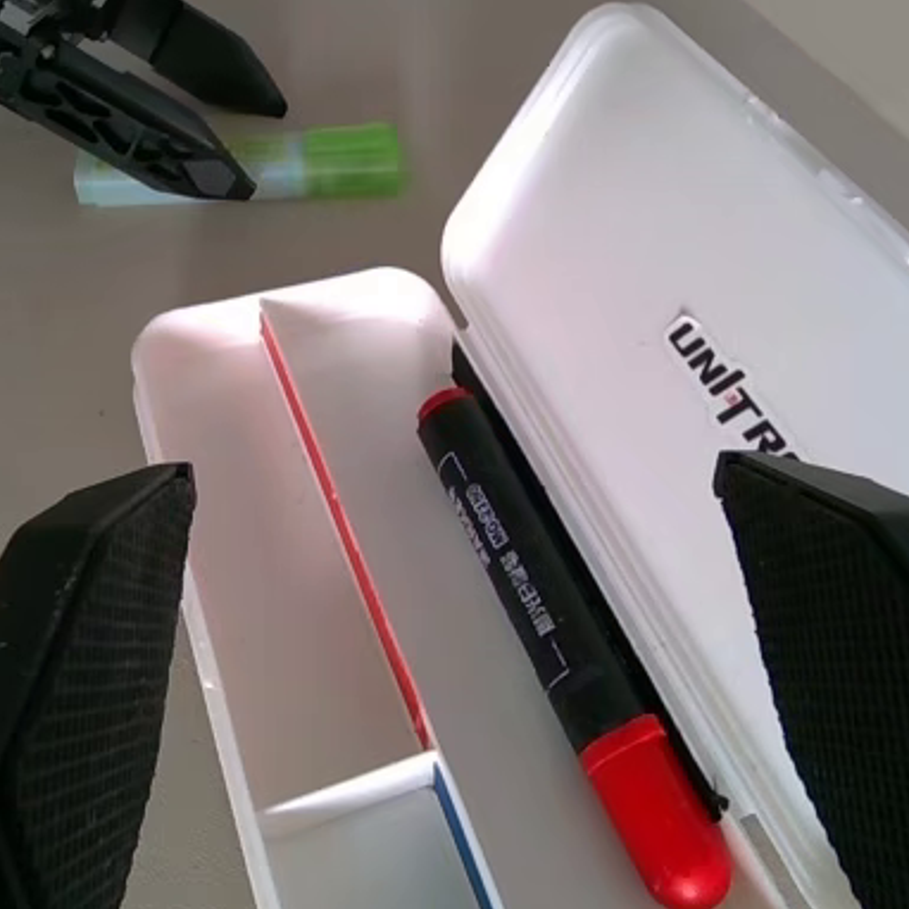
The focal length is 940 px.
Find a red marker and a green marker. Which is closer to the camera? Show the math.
Red marker: pixel (679, 855), depth ≈ 17.9 cm
Green marker: pixel (327, 160), depth ≈ 32.2 cm
Depths: 17.9 < 32.2
Closer: red marker
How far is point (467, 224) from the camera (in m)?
0.256
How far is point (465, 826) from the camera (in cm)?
18.5
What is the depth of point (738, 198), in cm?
19.7
